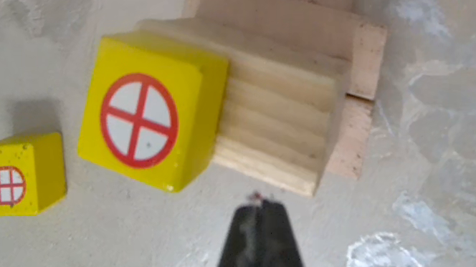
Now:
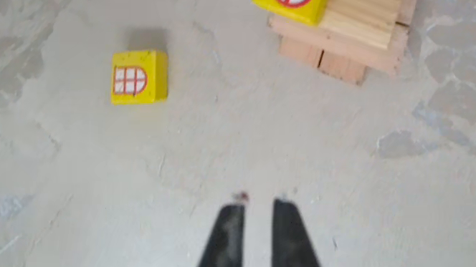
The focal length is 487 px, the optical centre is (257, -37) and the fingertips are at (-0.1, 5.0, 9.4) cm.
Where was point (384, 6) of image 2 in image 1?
[304, 126]
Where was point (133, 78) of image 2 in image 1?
[9, 183]
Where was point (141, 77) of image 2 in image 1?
[18, 181]
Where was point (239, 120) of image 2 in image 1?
[160, 223]
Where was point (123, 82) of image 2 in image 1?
out of view
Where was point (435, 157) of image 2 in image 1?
out of view
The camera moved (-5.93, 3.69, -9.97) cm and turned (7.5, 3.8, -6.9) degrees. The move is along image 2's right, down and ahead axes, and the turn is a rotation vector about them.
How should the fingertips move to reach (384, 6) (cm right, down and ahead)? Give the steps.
Same point in image 1: (304, 126)
Lens distortion: small
With the camera's turn undone = (304, 126) rotated by (-7.5, -3.8, 6.9) degrees = (248, 203)
Parallax in y = 203 − 6 = 197 px
Pixels from centre = 203 − (-37) = 240 px
Depth = (focal length × move down − pixels from centre × move ahead) ÷ parallax = (487 × 3.69 − 240 × (-9.97)) ÷ 197 = (1797.03 − (-2392.8)) ÷ 197 = 4189.83 ÷ 197 = 21.3 cm
Right of the camera = (x − centre x) × depth ÷ focal length = (384 − 257) × 21.3 ÷ 487 = 5.6 cm
Down from the camera = (y − centre y) × depth ÷ focal length = (6 − (-37)) × 21.3 ÷ 487 = 1.9 cm
Offset = (right, down, depth) − fingertips = (5.6, 1.9, 21.3) − (-0.1, 5.0, 9.4) = (5.7, -3.1, 11.9) cm
Would closing now pinch that exact spot? no
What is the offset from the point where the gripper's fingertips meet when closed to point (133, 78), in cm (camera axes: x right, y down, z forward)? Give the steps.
Same point in image 1: (9, 183)
Lens distortion: small
With the camera's turn undone = (9, 183) rotated by (-7.5, -3.8, 6.9) degrees = (-84, 238)
Parallax in x = -84 − 133 = -217 px
Pixels from centre = -84 − 257 = -341 px
Depth = (focal length × move right − pixels from centre × move ahead) ÷ parallax = (487 × (-5.93) − (-341) × (-9.97)) ÷ (-217) = (-2887.91 − 3399.77) ÷ (-217) = -6287.68 ÷ (-217) = 29.0 cm
Right of the camera ≈ -7.4 cm
Down from the camera ≈ 6.5 cm
Offset = (right, down, depth) − fingertips = (-7.4, 6.5, 29.0) − (-0.1, 5.0, 9.4) = (-7.3, 1.5, 19.6) cm
Would closing now pinch that exact spot? no
